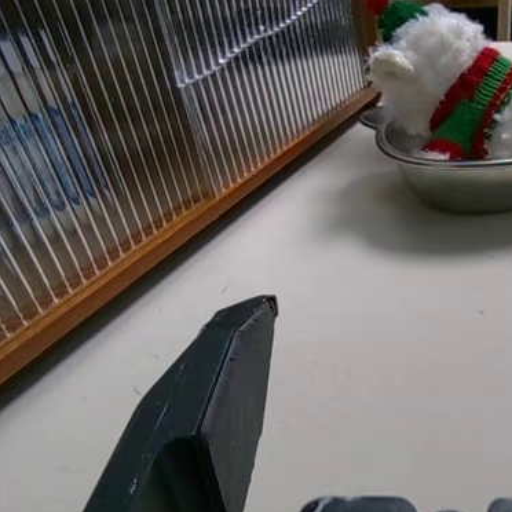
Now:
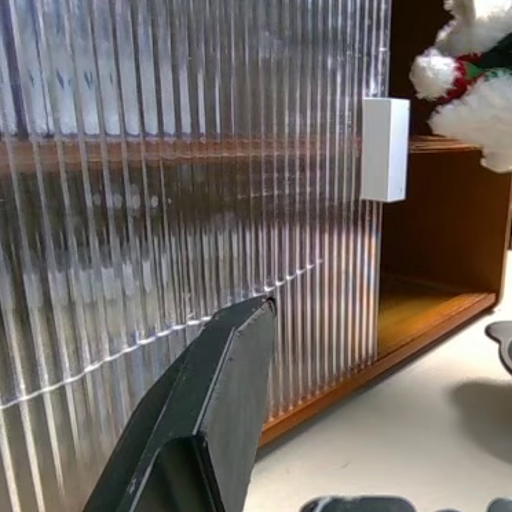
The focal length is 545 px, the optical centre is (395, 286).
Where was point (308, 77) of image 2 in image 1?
out of view
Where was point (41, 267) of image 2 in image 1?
out of view
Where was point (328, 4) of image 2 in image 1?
out of view
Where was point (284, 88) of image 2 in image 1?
out of view
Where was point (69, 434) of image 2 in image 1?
out of view
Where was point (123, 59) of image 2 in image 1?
out of view
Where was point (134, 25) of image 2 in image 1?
out of view
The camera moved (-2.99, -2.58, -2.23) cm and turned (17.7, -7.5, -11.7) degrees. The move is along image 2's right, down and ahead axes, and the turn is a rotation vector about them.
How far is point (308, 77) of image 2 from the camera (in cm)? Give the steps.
Match in image 1: out of view, so can't triangulate
Depth by eye ≈ 28.2 cm
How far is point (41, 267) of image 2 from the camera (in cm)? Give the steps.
Match in image 1: out of view, so can't triangulate
Depth by eye ≈ 19.1 cm
